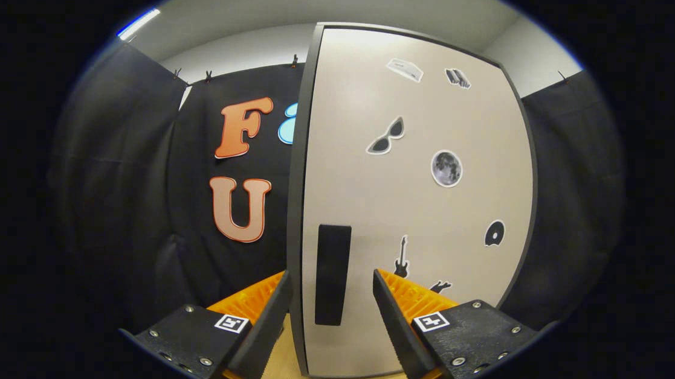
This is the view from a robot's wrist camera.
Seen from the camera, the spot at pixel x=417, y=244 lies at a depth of 8.0 inches.
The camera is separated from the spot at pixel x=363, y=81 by 8.2 inches.
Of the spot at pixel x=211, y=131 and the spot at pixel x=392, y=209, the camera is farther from the spot at pixel x=211, y=131.
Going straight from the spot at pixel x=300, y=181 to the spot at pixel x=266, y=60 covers 50.4 inches.
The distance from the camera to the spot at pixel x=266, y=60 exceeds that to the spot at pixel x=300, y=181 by 29.5 inches.
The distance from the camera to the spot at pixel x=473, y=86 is 8.2 inches.
